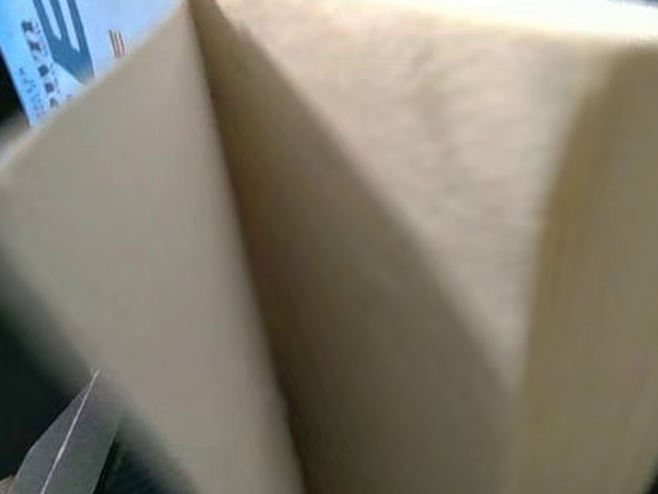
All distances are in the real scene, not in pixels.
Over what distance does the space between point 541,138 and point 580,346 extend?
2.0 centimetres

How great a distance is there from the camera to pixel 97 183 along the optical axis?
5.7 centimetres

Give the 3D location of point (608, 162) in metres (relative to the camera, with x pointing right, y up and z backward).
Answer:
(0.023, 0.007, -0.051)

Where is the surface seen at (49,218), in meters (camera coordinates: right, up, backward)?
(-0.023, 0.002, -0.052)

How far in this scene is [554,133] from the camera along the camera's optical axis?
5.3cm

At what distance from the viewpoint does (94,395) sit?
0.262ft

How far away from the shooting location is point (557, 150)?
53 millimetres

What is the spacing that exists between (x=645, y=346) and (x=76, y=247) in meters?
0.052

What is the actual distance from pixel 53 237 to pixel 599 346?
4.9 cm

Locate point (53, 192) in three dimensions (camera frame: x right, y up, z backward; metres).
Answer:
(-0.023, 0.005, -0.052)

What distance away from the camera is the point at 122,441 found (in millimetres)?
73

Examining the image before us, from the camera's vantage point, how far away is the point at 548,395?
0.061m

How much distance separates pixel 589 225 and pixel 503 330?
0.043 ft

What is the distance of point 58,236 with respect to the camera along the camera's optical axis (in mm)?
52

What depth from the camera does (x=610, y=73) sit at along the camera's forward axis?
0.050 metres

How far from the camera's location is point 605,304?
2.17 inches
